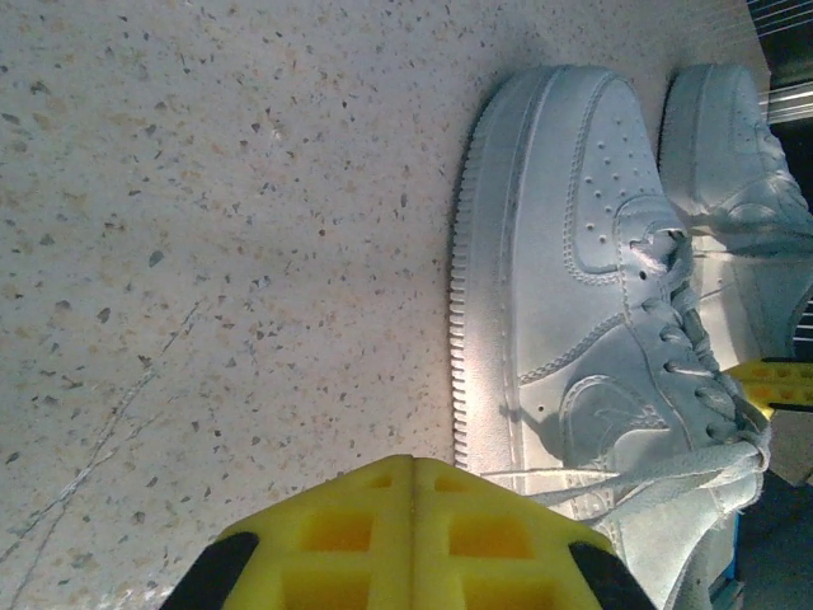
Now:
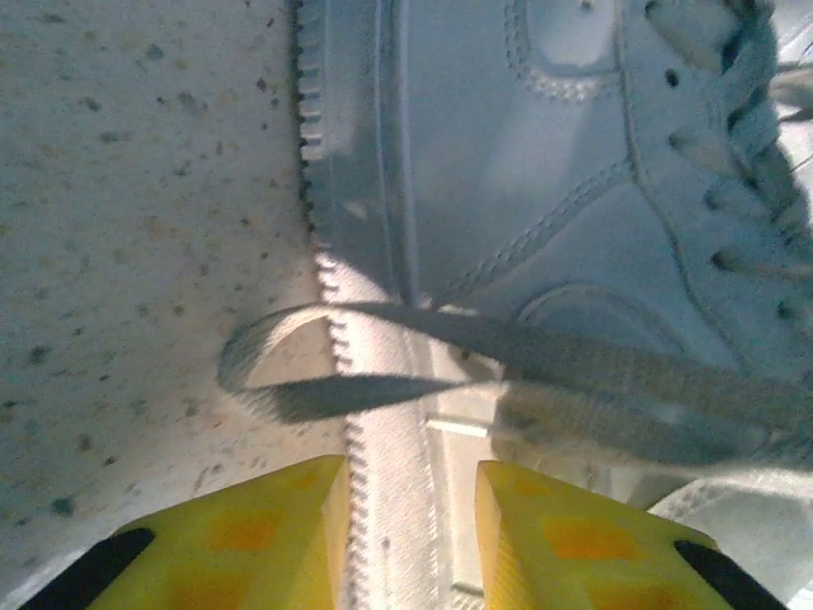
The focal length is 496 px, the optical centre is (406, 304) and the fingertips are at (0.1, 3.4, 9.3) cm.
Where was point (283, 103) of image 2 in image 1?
[442, 269]
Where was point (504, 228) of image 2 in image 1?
[563, 345]
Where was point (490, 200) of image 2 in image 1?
[556, 330]
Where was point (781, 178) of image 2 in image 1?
[697, 327]
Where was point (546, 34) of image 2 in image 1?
[584, 253]
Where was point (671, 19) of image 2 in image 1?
[642, 247]
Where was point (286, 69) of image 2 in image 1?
[445, 252]
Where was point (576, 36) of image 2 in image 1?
[597, 254]
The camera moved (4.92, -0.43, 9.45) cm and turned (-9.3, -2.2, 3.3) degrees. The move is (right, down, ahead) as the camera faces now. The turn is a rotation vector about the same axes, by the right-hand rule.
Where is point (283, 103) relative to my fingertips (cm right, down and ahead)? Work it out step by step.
Same point in image 1: (442, 269)
Lens distortion: small
With the camera's turn undone = (442, 269) rotated by (9.3, 2.2, -3.3) degrees = (458, 184)
Disparity in x = 458 - 283 = 175 px
Pixels from centre = 458 - 406 = 52 px
Depth = (focal length * move right - pixels from centre * move ahead) / disparity = (496 * 4.92 - 52 * 9.45) / 175 = (2440.32 - 491.4) / 175 = 1948.92 / 175 = 11.1 cm
Right of the camera = (x - centre x) * depth / focal length = (283 - 406) * 11.1 / 496 = -2.8 cm
Down from the camera = (y - centre y) * depth / focal length = (103 - 304) * 11.1 / 496 = -4.5 cm
Offset = (right, down, depth) - fingertips = (-2.8, -4.5, 11.1) - (0.1, 3.4, 9.3) = (-2.9, -7.9, 1.8) cm
Would the fingertips close on that exact spot? no
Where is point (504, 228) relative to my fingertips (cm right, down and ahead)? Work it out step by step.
Same point in image 1: (563, 345)
Lens distortion: small
With the camera's turn undone = (563, 345) rotated by (9.3, 2.2, -3.3) degrees = (584, 255)
Disparity in x = 584 - 504 = 80 px
Pixels from centre = 584 - 406 = 178 px
Depth = (focal length * move right - pixels from centre * move ahead) / disparity = (496 * 4.92 - 178 * 9.45) / 80 = (2440.32 - 1682.1) / 80 = 758.22 / 80 = 9.5 cm
Right of the camera = (x - centre x) * depth / focal length = (504 - 406) * 9.5 / 496 = 1.9 cm
Down from the camera = (y - centre y) * depth / focal length = (228 - 304) * 9.5 / 496 = -1.5 cm
Offset = (right, down, depth) - fingertips = (1.9, -1.5, 9.5) - (0.1, 3.4, 9.3) = (1.8, -4.9, 0.2) cm
Would the fingertips close on that exact spot? no
